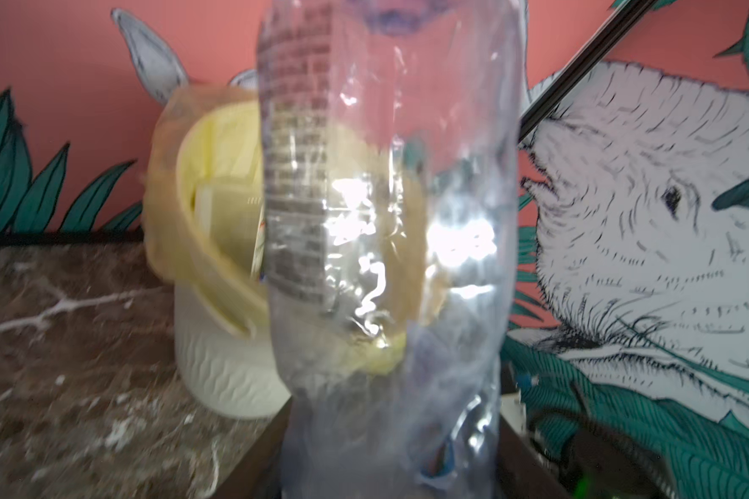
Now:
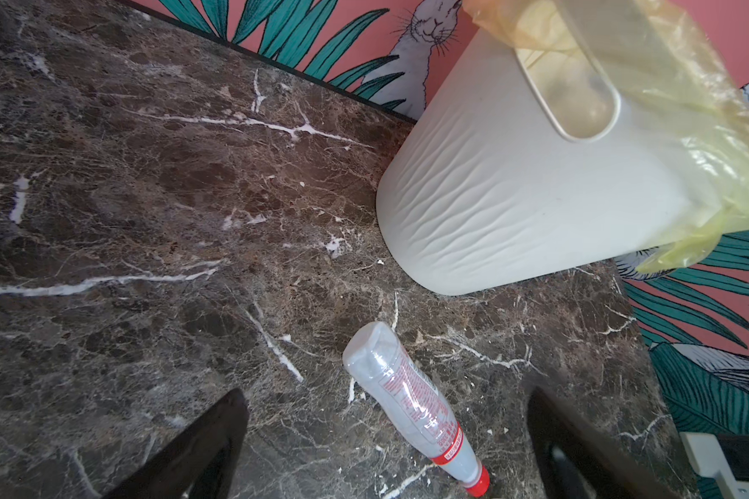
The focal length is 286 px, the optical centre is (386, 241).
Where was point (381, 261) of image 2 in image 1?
[189, 418]
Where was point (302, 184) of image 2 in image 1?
[60, 380]
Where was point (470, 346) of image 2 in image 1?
hidden
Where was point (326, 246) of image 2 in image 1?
[105, 441]
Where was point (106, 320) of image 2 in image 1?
out of view
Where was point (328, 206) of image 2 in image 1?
[105, 388]
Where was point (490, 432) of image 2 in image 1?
out of view
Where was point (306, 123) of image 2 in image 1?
[60, 299]
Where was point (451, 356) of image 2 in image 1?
hidden
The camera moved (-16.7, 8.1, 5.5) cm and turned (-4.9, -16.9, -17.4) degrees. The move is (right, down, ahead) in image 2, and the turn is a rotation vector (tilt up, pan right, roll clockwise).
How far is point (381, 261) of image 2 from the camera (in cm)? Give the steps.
Match in image 1: (189, 418)
Lens distortion: small, but non-square pixels can throw off triangulation
Depth ≈ 37.2 cm
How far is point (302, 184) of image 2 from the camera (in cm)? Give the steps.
Match in image 1: (60, 380)
Lens distortion: small, but non-square pixels can throw off triangulation
Depth ≈ 35.7 cm
